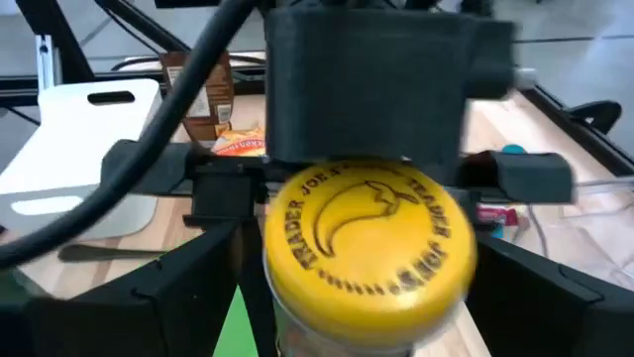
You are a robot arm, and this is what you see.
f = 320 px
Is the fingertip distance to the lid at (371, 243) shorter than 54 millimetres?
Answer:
yes
